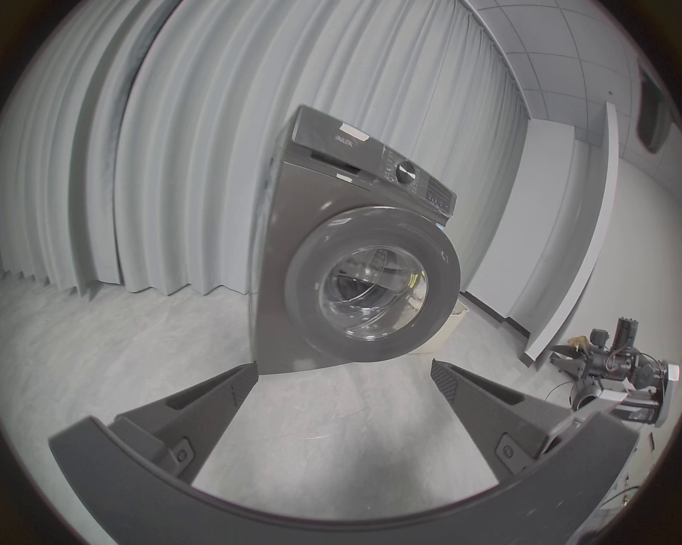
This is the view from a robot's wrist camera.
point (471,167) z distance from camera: 127.2 centimetres.
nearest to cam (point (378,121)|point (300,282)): Point (300,282).
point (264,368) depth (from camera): 60.0 centimetres.
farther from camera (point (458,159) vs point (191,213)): Point (458,159).
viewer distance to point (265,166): 71.8 centimetres.
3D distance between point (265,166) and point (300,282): 61.1 centimetres.
